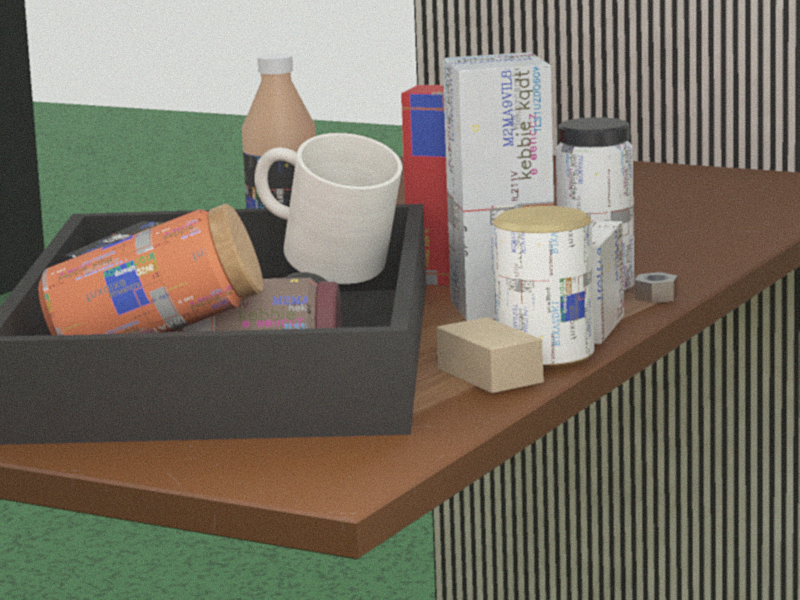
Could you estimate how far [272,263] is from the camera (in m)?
2.002

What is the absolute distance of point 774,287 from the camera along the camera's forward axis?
2.464 m

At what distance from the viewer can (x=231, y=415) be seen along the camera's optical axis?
163.0 centimetres

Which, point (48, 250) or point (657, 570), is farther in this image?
point (657, 570)

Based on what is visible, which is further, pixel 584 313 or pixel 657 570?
pixel 657 570

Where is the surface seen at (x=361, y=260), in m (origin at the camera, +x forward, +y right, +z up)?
(1.853, -0.030, 0.031)

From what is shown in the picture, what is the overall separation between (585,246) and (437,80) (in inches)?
34.70

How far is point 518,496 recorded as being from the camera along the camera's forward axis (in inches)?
105.56

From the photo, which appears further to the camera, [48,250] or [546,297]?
[48,250]

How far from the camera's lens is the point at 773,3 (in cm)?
238.9

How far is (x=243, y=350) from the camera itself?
1.618 meters

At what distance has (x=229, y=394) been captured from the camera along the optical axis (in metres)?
1.626

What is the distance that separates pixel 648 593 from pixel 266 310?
3.452 feet

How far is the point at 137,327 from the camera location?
165.1 cm

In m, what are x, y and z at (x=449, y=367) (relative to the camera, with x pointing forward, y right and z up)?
(1.753, 0.037, -0.050)

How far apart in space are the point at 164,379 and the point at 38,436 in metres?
0.099

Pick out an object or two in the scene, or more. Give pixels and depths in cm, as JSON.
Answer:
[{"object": "box", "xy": [490, 354], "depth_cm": 169.7}, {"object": "jar", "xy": [155, 278], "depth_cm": 163.7}]

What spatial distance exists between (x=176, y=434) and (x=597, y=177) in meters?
0.467
